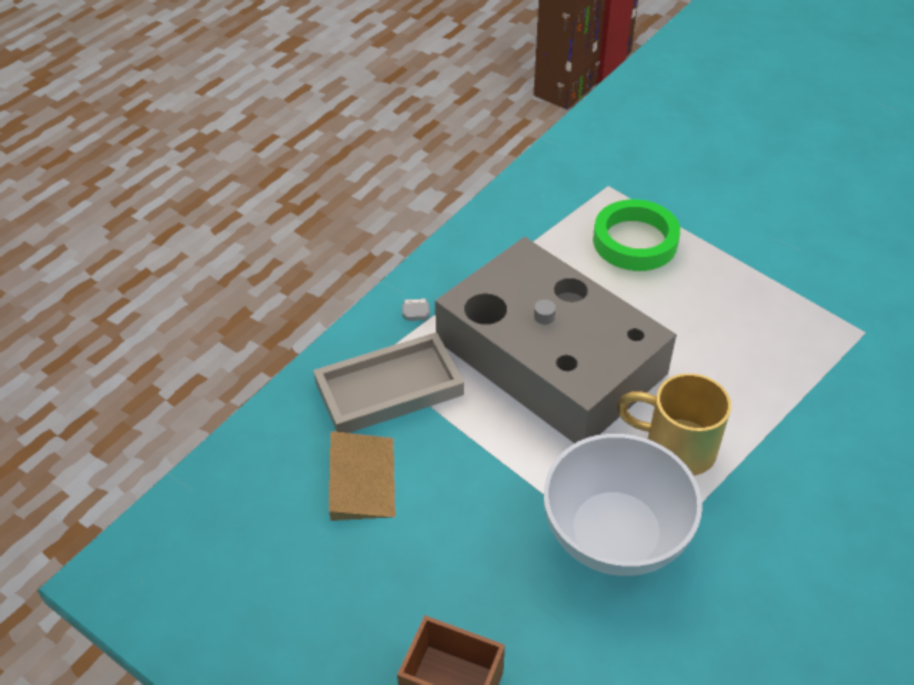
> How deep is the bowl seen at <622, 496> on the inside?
about 55mm
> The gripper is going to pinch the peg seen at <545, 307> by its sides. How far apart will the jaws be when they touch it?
about 23mm
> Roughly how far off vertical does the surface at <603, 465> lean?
about 31 deg
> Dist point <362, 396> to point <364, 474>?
about 102mm
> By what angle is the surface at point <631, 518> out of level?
about 0 deg
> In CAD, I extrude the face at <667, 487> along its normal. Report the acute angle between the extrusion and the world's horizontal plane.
about 30 deg
